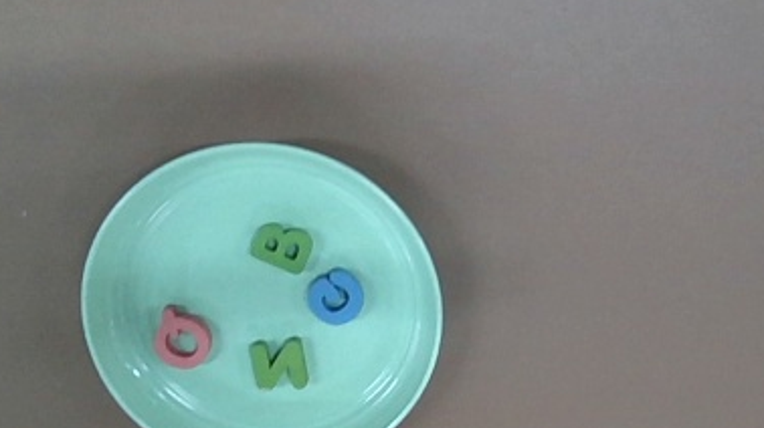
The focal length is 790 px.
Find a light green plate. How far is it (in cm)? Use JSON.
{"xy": [174, 241], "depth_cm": 43.9}
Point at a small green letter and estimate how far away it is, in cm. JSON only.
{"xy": [290, 358], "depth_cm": 46.1}
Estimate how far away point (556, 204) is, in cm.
45.1
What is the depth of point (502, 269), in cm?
46.2
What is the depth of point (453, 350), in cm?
47.7
